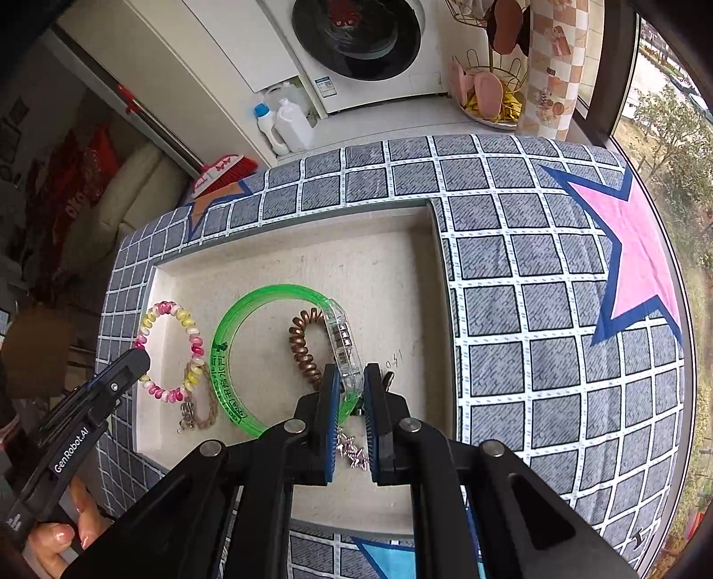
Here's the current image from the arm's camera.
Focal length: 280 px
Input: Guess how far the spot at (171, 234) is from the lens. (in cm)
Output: 31 cm
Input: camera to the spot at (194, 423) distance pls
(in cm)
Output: 21 cm
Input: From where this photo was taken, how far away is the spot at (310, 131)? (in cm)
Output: 108 cm
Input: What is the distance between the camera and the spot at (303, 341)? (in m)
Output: 0.18 m
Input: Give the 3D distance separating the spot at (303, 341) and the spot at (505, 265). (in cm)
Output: 15 cm
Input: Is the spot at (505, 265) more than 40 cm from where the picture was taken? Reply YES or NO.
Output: NO
